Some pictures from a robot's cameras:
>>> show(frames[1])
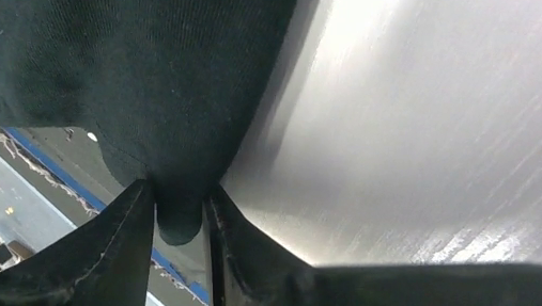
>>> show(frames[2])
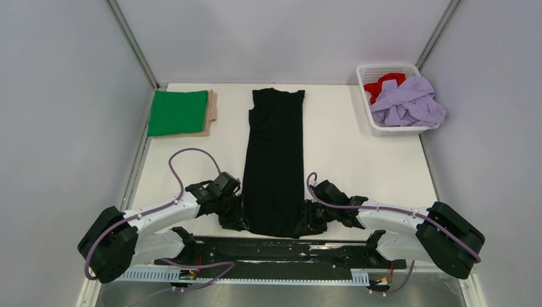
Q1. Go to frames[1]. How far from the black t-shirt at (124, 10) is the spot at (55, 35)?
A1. 2.7 centimeters.

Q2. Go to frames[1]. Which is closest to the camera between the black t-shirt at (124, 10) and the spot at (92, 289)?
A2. The spot at (92, 289).

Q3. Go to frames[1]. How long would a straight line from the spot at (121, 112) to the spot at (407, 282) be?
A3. 11.1 centimeters.

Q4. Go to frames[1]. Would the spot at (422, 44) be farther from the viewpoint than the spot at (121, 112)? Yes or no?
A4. No.

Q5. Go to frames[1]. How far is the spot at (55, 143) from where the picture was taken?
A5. 22.6 centimeters.

